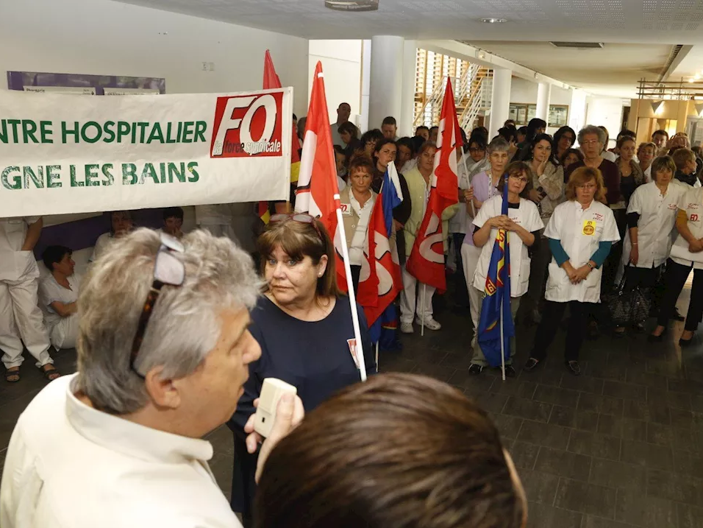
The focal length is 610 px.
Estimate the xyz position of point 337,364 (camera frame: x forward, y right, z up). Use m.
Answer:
(2.19, -0.05, -0.36)

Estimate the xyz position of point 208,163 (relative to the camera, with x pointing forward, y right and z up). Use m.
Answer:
(5.13, -1.19, 0.83)

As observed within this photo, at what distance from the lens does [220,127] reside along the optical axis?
5100mm

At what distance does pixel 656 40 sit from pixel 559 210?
15.6 feet

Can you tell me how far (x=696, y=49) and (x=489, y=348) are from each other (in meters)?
7.42

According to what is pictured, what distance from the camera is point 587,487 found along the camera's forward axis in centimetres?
359

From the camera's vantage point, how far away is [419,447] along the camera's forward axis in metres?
0.72

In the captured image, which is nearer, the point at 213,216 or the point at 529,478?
the point at 529,478

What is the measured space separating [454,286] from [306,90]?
159 inches

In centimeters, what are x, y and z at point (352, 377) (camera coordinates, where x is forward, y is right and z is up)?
(220, 0, -41)

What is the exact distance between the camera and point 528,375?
5.18m

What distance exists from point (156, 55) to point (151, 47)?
0.10m

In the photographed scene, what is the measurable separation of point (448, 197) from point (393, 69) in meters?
4.27

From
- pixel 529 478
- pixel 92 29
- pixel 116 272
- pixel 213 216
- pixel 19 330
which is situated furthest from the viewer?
pixel 213 216

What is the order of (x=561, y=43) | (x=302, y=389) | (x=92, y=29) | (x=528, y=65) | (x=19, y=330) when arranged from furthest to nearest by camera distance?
(x=528, y=65) > (x=561, y=43) > (x=92, y=29) > (x=19, y=330) > (x=302, y=389)

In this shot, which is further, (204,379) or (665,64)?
(665,64)

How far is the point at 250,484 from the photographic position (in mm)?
2081

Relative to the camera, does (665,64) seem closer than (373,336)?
No

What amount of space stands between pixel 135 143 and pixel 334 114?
7.54 m

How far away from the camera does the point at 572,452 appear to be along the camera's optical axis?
3979 millimetres

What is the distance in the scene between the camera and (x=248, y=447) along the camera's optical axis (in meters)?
1.44

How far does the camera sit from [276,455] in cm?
80

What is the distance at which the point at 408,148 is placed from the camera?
707 cm
